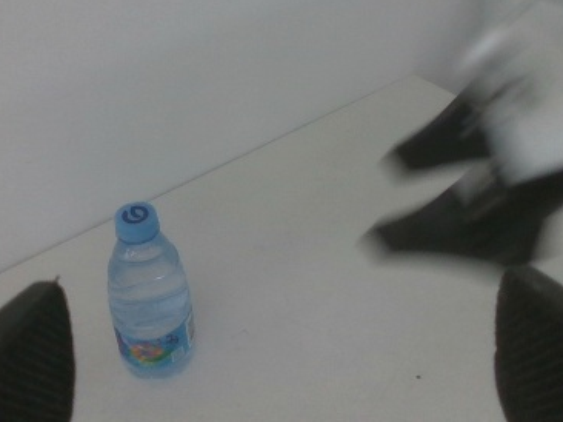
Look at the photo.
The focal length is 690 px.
Distance the end effector must still advance to draw even with the blue cap? Answer: 0.339 m.
How far is the blue cap laterally from where the fingertips are? Answer: Left by 0.093 m.
